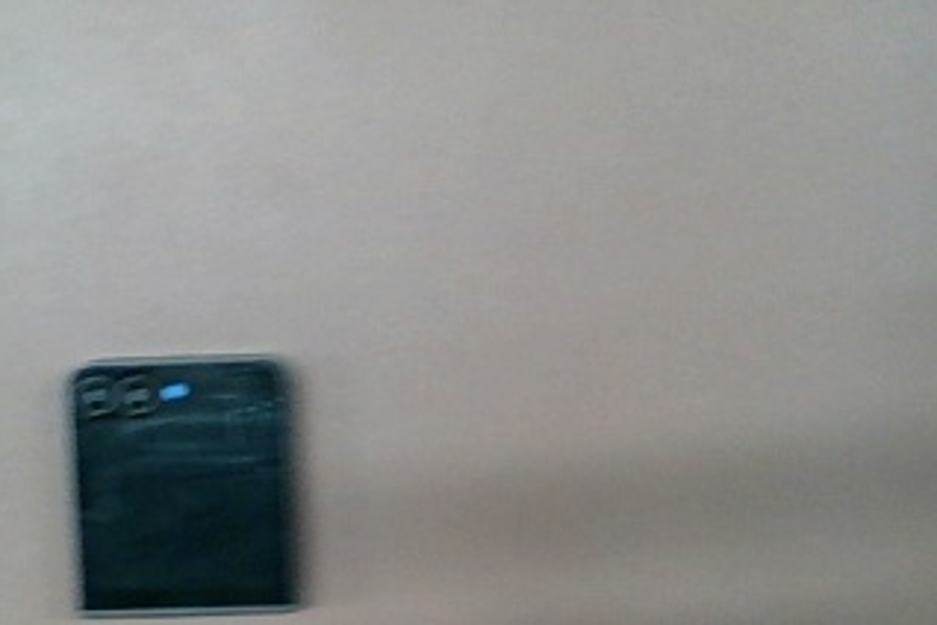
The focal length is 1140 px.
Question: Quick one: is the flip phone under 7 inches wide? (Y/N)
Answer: Y

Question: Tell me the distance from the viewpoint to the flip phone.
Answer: 14.5 inches

